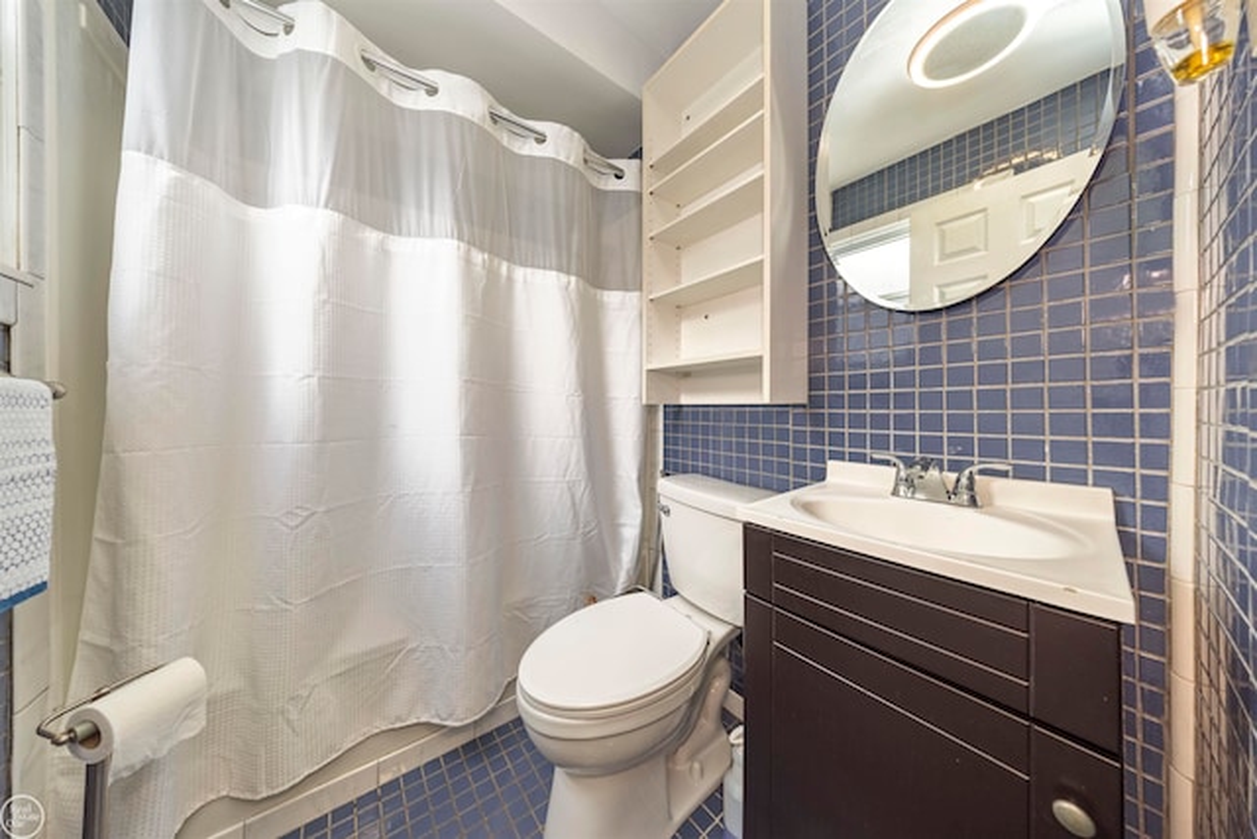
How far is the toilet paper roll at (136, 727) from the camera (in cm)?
67.1
